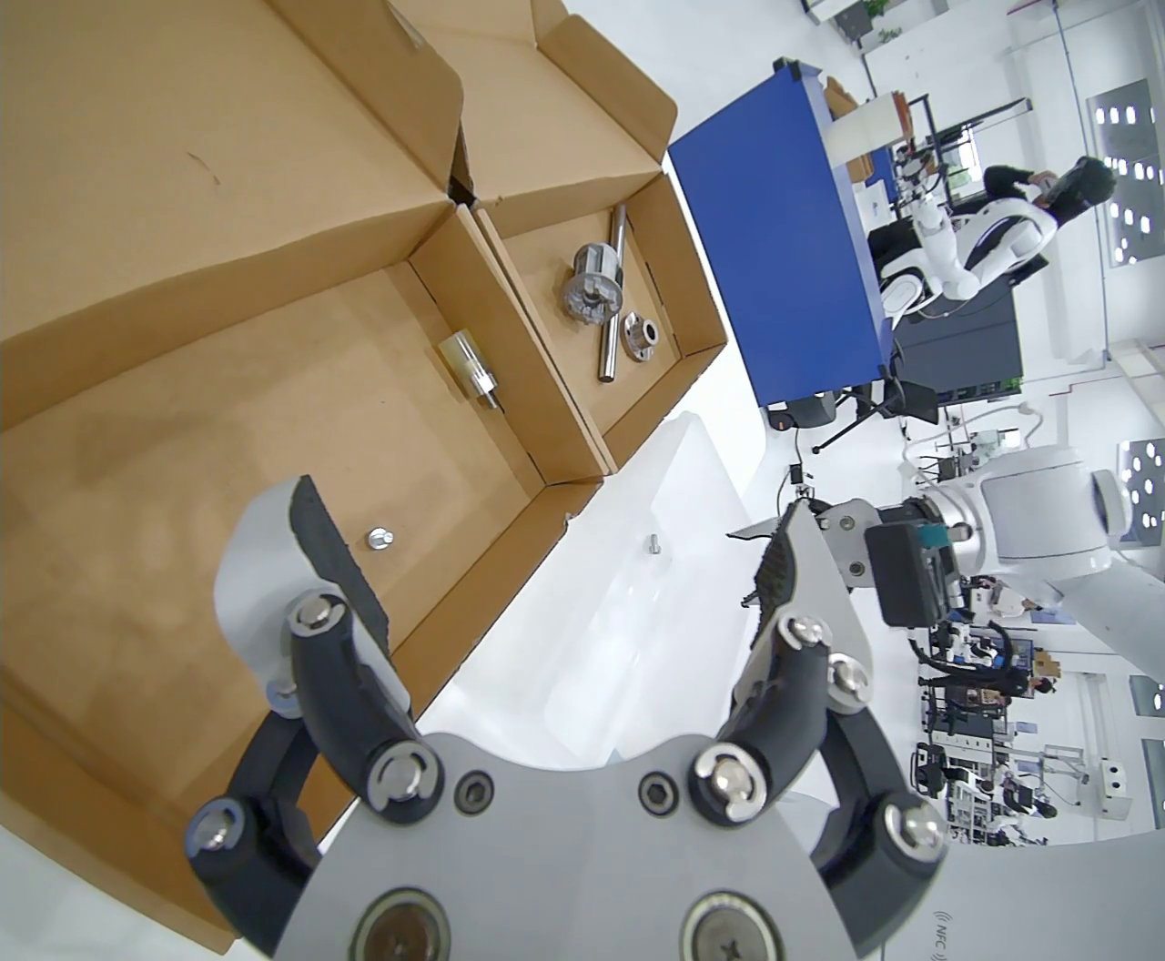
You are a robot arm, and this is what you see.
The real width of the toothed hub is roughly five centimetres.
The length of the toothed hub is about eight centimetres.
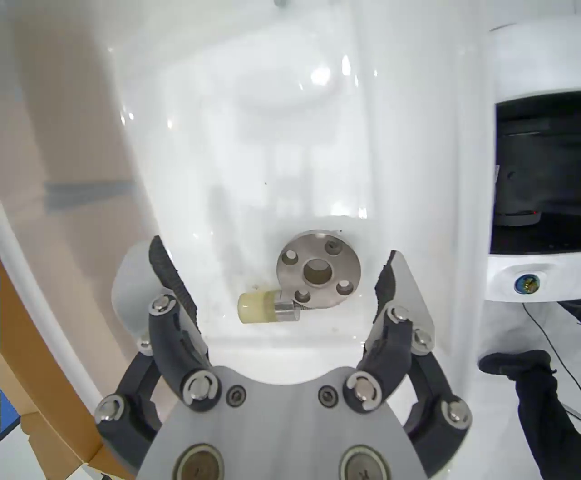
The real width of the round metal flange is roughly six centimetres.
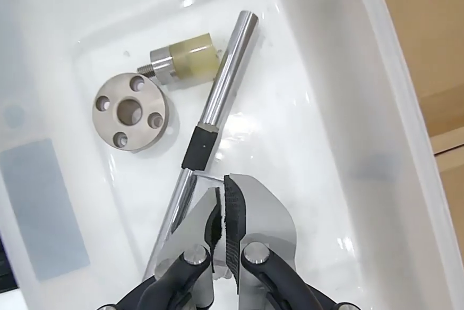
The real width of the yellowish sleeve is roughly three centimetres.
